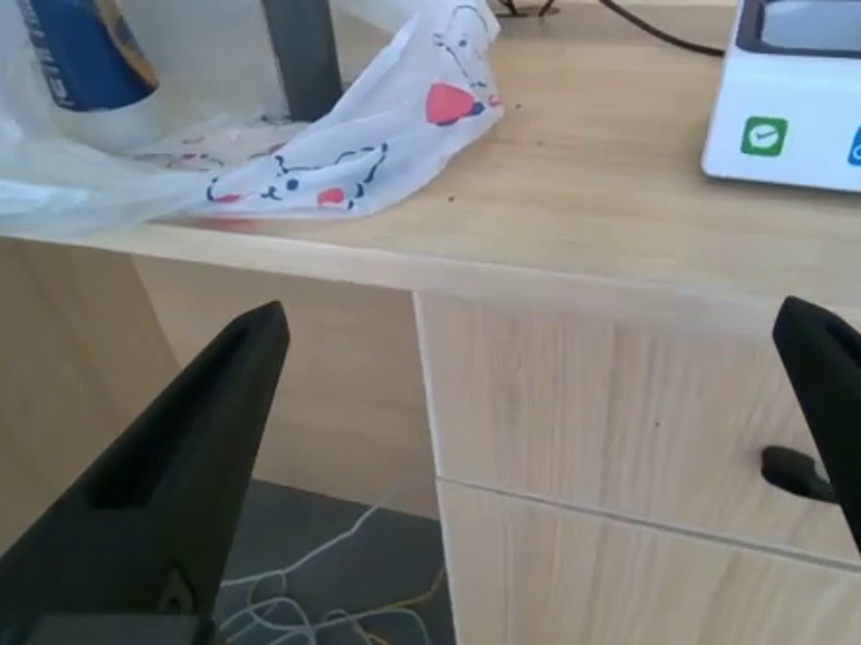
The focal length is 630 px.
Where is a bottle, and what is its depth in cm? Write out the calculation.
Location: (97, 68)
Edges: (48, 85), (141, 52)
Size in the image = √((141 − 48)² + (85 − 52)²) = 99 px
Physical size ≈ 4.9 cm
Distance = focal length × physical size ÷ size in the image = 630 × 4.9 ÷ 99 = 31.2 cm
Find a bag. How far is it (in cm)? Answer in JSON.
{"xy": [100, 189], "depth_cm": 23.7}
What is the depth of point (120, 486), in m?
0.080
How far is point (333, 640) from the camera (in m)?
1.088
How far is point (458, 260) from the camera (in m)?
0.251
